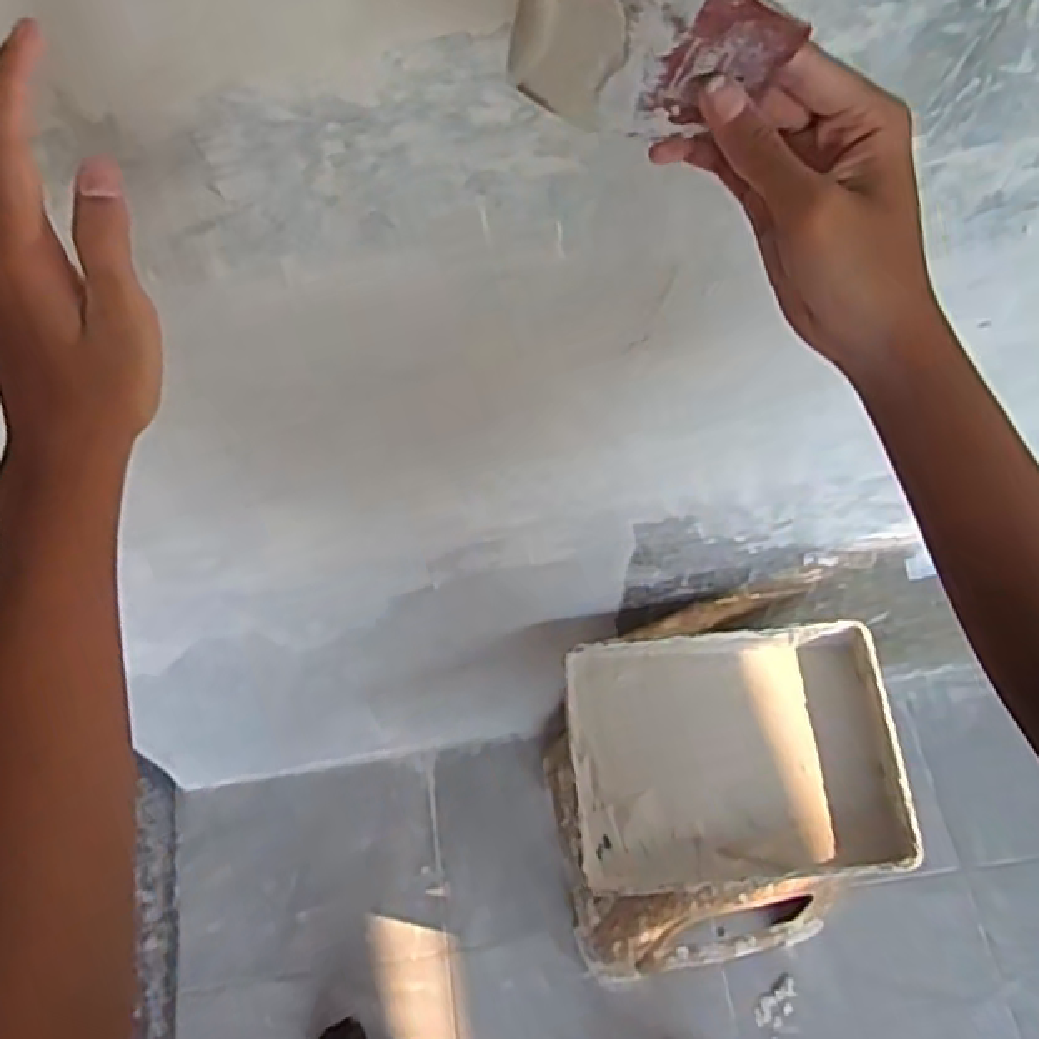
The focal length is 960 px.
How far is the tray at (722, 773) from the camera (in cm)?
110.3
